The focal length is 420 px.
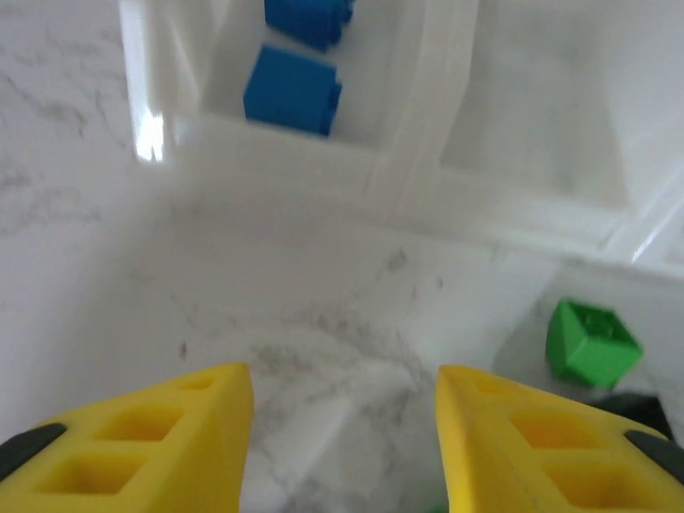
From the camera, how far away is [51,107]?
0.216 m

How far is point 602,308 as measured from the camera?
222 millimetres

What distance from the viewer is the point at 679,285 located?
246 millimetres

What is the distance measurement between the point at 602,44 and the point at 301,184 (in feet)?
0.669

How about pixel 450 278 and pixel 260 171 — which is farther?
pixel 450 278

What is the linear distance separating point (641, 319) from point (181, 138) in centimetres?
26.4

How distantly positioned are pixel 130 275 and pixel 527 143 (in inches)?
9.13

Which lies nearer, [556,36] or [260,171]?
[260,171]

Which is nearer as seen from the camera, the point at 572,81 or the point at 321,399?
the point at 321,399

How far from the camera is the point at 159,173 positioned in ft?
0.712

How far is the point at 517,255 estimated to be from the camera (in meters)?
0.235

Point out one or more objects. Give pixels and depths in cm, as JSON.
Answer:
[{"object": "green lego", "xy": [592, 342], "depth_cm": 19.7}]

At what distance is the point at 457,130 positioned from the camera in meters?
0.244

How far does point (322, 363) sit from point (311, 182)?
8.9 centimetres

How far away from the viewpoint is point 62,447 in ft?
0.196

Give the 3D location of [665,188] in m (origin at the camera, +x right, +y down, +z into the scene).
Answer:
(0.147, -0.030, 0.187)

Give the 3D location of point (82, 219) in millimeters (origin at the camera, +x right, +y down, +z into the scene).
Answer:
(-129, -17, 207)

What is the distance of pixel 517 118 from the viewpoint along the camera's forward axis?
0.251 m
